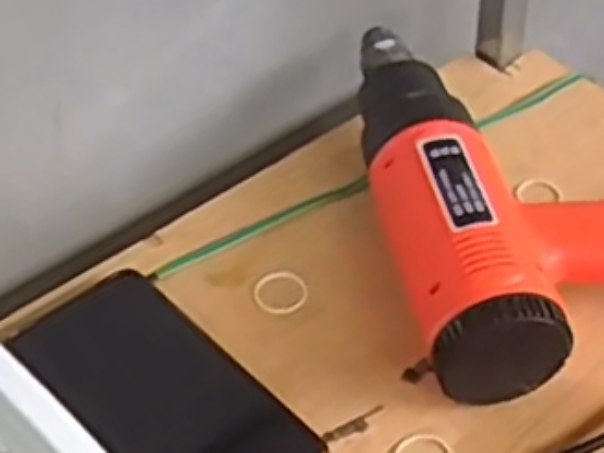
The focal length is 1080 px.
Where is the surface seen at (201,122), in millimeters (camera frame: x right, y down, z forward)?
(-62, -68, 732)

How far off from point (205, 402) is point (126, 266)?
10.3cm

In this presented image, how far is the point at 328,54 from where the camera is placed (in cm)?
78.7

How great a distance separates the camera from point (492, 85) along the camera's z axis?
2.473 ft

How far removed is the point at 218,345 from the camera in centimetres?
59.3

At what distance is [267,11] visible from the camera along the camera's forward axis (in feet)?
2.390

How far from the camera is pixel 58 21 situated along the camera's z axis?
0.616m

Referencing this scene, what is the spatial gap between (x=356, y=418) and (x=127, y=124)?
0.802ft

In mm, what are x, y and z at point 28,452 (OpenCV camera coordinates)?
(-109, 92, 473)

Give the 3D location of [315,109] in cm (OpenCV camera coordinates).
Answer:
(1.2, -8.6, 80.2)

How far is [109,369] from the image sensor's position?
0.559 meters

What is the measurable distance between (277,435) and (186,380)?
0.183 feet

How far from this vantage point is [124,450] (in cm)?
53.8

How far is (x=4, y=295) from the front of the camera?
2.268 feet

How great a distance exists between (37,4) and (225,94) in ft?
0.524

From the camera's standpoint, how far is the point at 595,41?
101.8 centimetres

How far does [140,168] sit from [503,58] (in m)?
0.264
